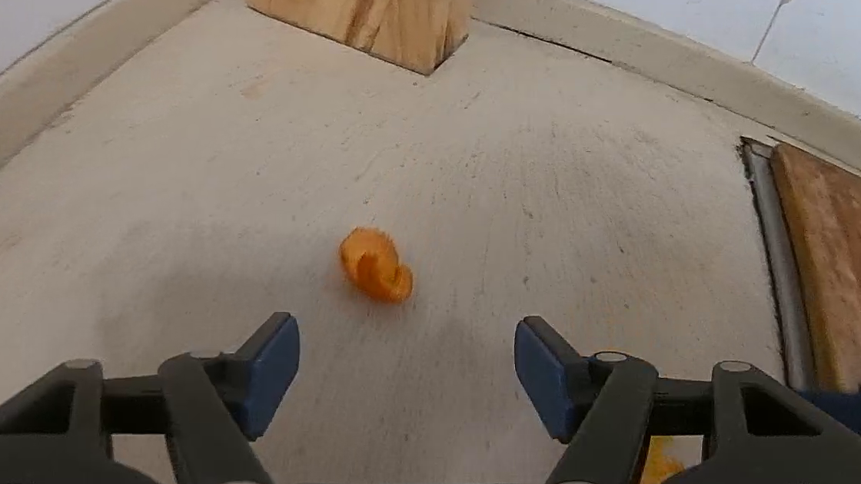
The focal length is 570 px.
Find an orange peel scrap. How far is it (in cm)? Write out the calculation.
Position in the image: (366, 255)
Edge pixels: (352, 230), (396, 303)
Size in pixels = √((396 - 352)² + (303 - 230)²) = 85 px
Physical size ≈ 3.7 cm
Distance = focal length · physical size / size in pixels = 570 · 3.7 / 85 = 24.8 cm
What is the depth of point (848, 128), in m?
0.399
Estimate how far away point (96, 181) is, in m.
0.266
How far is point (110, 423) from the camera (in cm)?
8.0
